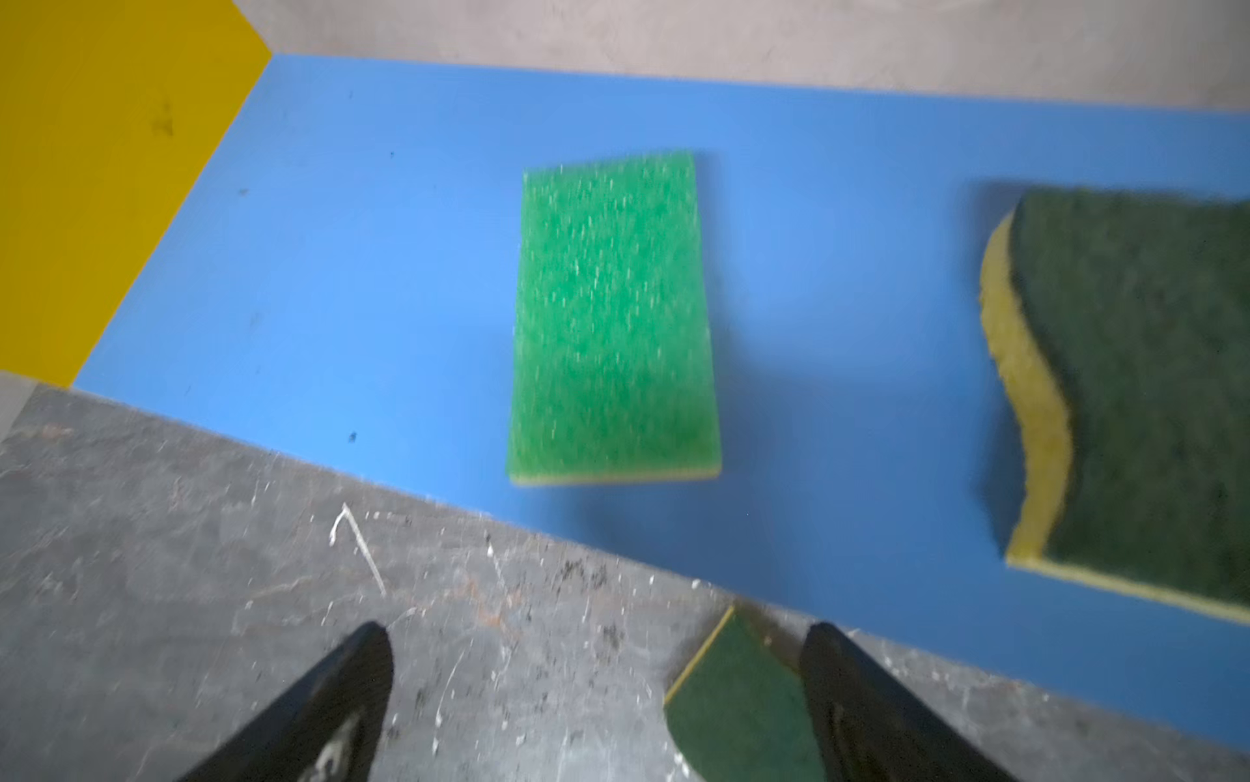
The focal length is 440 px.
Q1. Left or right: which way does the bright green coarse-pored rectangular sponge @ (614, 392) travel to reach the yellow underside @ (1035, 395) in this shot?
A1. right

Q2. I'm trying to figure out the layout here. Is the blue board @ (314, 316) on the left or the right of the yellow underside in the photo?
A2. left

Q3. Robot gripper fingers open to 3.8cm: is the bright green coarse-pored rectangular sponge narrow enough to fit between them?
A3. No

